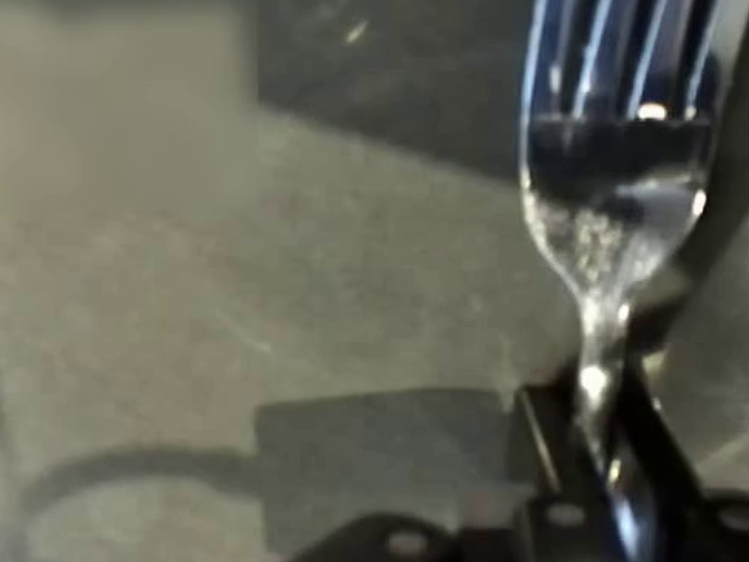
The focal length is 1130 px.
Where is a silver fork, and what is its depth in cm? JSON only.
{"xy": [626, 87], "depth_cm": 14.4}
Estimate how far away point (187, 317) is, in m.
0.166
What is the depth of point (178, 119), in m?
0.151
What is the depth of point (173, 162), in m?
0.154
